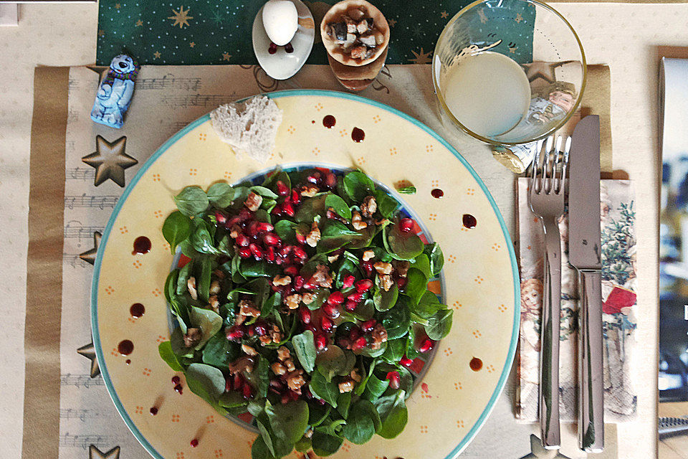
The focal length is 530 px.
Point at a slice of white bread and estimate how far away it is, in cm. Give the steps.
Location: (249, 126)
Opposite edges: (210, 115), (276, 133)
Size in the image = √((276 - 210)² + (133 - 115)²) = 68 px
Physical size ≈ 4.5 cm
Depth = focal length · physical size / size in the image = 530 · 4.5 / 68 = 35.1 cm
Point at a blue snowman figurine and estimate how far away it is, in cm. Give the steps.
Location: (115, 92)
Opposite edges: (104, 124), (127, 56)
Size in the image = √((127 - 104)² + (124 - 56)²) = 72 px
Physical size ≈ 5.0 cm
Depth = focal length · physical size / size in the image = 530 · 5.0 / 72 = 36.8 cm
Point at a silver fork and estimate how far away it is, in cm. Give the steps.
Location: (552, 300)
Opposite edges: (550, 138), (550, 448)
Size in the image = 448 - 138 = 310 px
Physical size ≈ 20.7 cm
Depth = focal length · physical size / size in the image = 530 · 20.7 / 310 = 35.4 cm
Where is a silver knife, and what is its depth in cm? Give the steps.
Location: (588, 278)
Opposite edges: (583, 120), (591, 450)
Size in the image = √((591 - 583)² + (450 - 120)²) = 330 px
Physical size ≈ 22.0 cm
Depth = focal length · physical size / size in the image = 530 · 22.0 / 330 = 35.3 cm
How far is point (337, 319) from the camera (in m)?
0.335
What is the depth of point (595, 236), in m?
0.353
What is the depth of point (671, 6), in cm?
38.2
